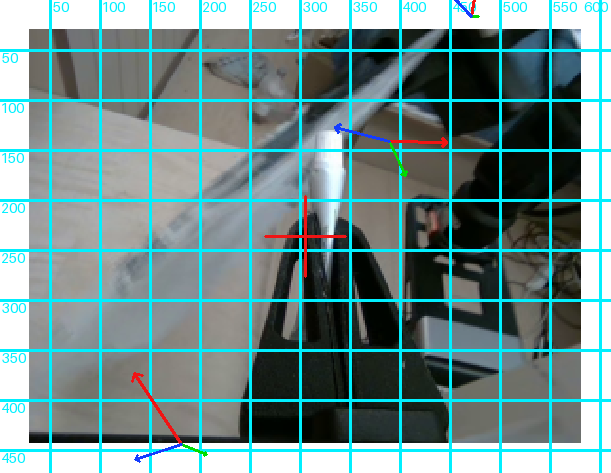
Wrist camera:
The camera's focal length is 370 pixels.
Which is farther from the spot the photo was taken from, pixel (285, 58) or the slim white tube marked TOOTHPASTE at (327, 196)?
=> Pixel (285, 58)
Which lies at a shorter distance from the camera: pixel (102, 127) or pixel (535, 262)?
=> Pixel (102, 127)
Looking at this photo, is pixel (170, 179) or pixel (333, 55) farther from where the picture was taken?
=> Pixel (333, 55)
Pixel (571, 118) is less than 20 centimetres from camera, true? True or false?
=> False
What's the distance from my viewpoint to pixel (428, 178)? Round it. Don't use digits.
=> One hundred fifty-six centimetres
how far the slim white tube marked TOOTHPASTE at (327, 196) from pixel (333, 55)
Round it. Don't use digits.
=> One hundred twenty-eight centimetres
